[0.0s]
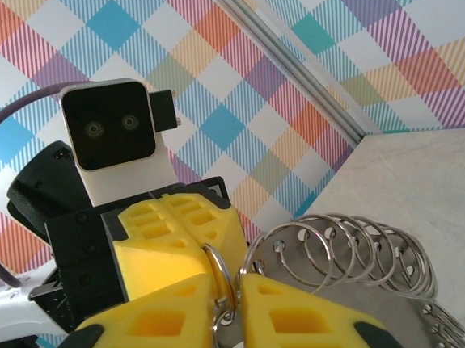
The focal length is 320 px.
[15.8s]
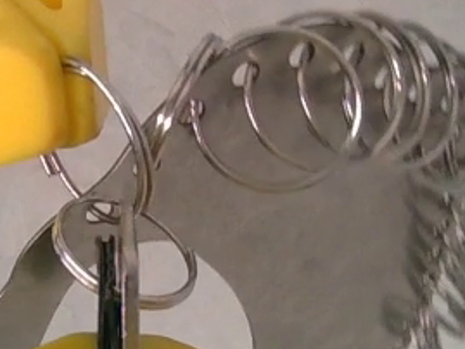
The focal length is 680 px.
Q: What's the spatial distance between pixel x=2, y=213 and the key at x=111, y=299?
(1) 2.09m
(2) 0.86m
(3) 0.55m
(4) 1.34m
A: 3
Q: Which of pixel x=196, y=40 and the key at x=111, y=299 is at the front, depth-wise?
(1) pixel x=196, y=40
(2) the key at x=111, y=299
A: 2
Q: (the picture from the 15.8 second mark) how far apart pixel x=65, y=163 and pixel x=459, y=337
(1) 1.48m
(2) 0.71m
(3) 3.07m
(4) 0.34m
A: 4
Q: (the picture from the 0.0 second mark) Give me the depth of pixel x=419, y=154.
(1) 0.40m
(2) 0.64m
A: 2
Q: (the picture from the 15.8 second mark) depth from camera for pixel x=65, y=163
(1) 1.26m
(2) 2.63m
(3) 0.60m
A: 3
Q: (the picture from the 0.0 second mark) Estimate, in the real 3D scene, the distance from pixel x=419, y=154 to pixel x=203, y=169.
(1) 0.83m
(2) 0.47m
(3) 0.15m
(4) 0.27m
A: 2
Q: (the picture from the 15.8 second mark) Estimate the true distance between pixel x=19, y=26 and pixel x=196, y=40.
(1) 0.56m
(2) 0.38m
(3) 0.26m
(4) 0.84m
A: 1
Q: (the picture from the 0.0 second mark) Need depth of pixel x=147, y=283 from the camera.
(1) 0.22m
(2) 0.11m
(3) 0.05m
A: 2
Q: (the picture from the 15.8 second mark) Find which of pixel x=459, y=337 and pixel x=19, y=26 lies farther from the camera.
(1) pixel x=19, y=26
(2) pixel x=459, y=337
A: 2
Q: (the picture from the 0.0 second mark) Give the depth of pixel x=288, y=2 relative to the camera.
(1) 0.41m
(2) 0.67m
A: 2
